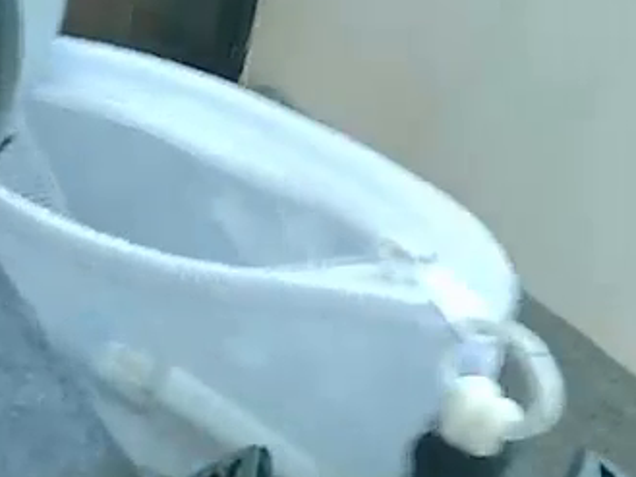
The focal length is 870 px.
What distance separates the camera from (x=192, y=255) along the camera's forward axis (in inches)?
7.65

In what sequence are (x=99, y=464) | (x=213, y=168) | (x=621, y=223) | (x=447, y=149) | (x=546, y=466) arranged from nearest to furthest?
1. (x=213, y=168)
2. (x=99, y=464)
3. (x=546, y=466)
4. (x=621, y=223)
5. (x=447, y=149)

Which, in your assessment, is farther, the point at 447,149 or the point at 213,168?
the point at 447,149

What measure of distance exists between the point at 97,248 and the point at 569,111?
0.412 meters

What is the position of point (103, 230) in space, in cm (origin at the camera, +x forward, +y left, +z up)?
(19.5, 4.7, 0.2)

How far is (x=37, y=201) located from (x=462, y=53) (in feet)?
1.412

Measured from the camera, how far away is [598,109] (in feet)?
1.645

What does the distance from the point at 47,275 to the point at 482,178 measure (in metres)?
0.441

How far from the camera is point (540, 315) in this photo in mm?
539

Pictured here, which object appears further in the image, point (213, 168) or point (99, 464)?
point (99, 464)

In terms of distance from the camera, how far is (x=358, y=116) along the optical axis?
66.4cm

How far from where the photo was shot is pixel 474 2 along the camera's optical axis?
0.560m

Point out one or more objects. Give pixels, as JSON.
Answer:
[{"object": "zipper ring", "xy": [528, 385]}]

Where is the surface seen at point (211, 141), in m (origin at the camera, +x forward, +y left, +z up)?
(0.180, 0.022, 0.020)

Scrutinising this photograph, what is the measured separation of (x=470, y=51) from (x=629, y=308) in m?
0.192

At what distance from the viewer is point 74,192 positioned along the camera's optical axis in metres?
0.191

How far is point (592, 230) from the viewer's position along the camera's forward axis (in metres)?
0.515

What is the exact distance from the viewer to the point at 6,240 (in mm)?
168
